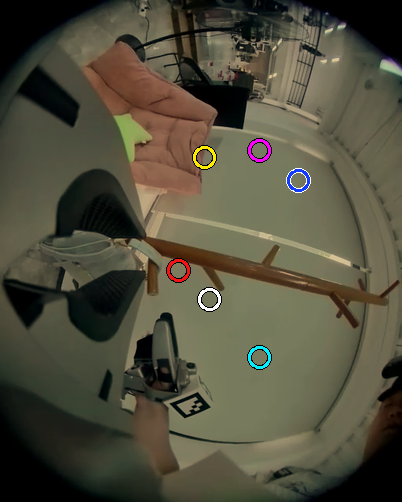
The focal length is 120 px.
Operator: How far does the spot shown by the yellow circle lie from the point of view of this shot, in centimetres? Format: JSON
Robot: {"value_cm": 102.8}
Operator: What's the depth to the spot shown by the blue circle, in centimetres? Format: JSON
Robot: {"value_cm": 91.5}
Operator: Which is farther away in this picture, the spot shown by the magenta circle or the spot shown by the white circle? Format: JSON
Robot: {"value": "spot shown by the magenta circle"}
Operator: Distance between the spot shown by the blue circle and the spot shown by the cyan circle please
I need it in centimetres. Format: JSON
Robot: {"value_cm": 156.2}
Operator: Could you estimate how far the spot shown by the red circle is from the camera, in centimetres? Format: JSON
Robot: {"value_cm": 68.9}
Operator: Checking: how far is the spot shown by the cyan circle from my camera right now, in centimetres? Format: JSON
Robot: {"value_cm": 51.3}
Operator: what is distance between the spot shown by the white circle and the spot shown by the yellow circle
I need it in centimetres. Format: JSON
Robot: {"value_cm": 129.5}
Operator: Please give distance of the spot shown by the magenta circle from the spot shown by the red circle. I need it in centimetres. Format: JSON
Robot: {"value_cm": 160.4}
